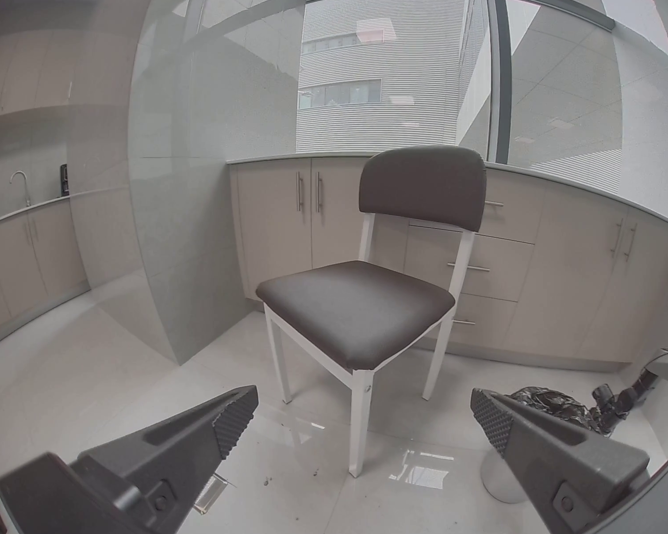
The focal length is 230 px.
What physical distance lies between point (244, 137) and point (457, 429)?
1.479 meters

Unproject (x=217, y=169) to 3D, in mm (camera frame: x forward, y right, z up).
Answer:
(903, -508, 419)

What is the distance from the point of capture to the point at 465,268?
1.716ft

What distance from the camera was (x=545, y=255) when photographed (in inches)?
23.19

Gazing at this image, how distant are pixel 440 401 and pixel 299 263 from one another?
0.784 meters

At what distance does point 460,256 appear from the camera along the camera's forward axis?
1.728 feet

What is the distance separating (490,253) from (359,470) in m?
0.782

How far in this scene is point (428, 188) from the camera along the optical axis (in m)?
0.547

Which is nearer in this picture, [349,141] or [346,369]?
[346,369]

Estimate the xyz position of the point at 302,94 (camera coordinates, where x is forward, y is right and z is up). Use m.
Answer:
(1.286, -0.227, 1.118)

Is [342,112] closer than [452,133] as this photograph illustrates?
No

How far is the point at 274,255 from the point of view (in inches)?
40.33

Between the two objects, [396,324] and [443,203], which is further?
[443,203]

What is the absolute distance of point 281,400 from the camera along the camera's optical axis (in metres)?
0.722

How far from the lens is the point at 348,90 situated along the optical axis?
46.30 inches

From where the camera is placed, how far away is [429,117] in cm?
106.1

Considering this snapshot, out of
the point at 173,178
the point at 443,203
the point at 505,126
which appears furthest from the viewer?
the point at 505,126

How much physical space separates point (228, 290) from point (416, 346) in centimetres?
93.7

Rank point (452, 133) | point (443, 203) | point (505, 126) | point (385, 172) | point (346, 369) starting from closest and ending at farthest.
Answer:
point (346, 369)
point (443, 203)
point (385, 172)
point (505, 126)
point (452, 133)

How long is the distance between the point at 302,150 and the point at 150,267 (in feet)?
3.697

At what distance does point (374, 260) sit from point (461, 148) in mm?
495

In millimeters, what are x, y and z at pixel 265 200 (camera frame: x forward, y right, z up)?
(943, -291, 282)

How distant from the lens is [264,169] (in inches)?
35.39
